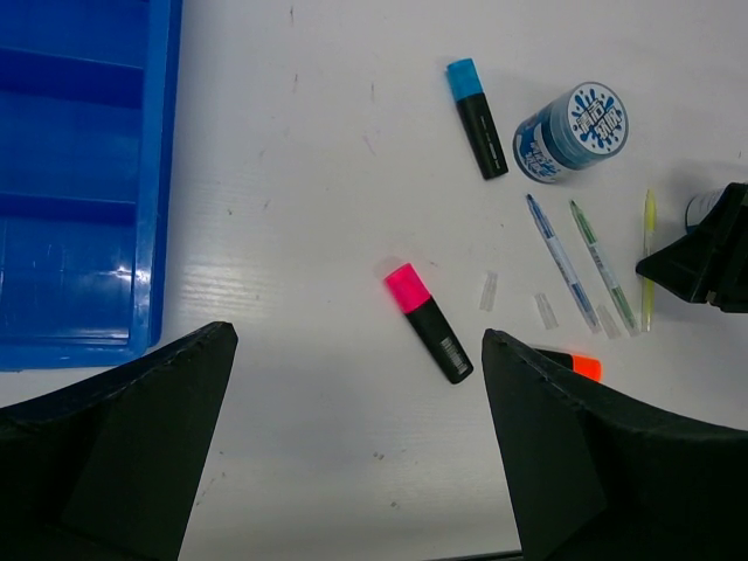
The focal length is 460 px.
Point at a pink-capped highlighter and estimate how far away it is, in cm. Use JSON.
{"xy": [414, 298], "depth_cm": 36.0}
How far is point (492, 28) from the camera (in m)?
0.425
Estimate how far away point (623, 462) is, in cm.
6.5
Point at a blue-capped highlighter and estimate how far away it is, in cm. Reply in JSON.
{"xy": [463, 78], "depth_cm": 39.3}
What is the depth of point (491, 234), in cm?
40.6
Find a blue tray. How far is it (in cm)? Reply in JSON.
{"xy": [87, 64], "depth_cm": 26.7}
